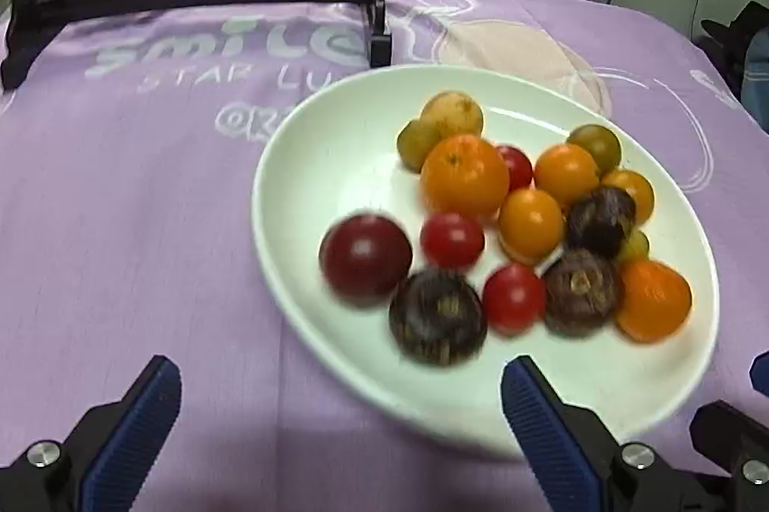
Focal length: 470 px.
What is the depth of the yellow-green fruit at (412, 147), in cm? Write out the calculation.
True span ~ 2.8 cm
Opposite edges: (403, 162), (429, 122)
Span in pixels = sqrt((429 - 403)**2 + (162 - 122)**2) = 48 px
Depth = focal length * true span / span in pixels = 470 * 2.8 / 48 = 27.4 cm
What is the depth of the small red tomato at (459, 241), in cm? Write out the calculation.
True span ~ 2.8 cm
Opposite edges: (421, 237), (483, 244)
Span in pixels = sqrt((483 - 421)**2 + (244 - 237)**2) = 62 px
Depth = focal length * true span / span in pixels = 470 * 2.8 / 62 = 21.2 cm
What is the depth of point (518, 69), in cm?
34.6
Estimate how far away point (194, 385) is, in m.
0.181
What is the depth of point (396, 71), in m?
0.289
